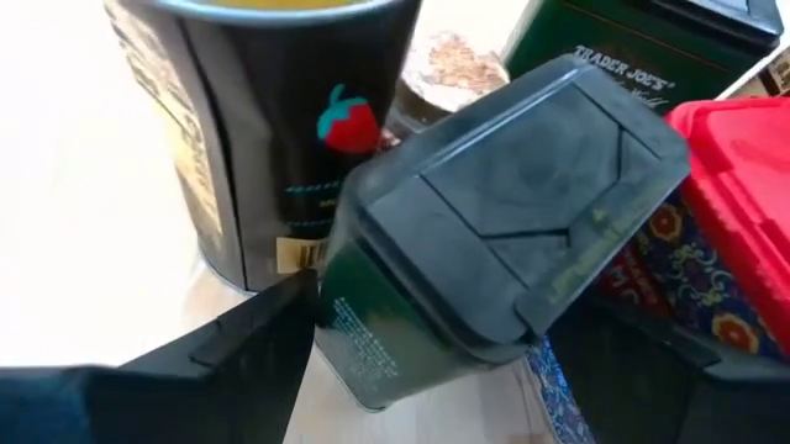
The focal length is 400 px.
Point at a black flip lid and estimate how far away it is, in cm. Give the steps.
Position in the image: (503, 204)
Endpoints: (440, 122), (601, 266)
Size in pixels = sqrt((601 - 440)^2 + (266 - 122)^2) = 216 px
Physical size: about 3.4 cm
Depth = focal length * physical size / size in pixels = 400 * 3.4 / 216 = 6.3 cm
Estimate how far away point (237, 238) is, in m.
0.09
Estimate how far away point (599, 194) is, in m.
0.06
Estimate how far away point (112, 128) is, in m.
0.13
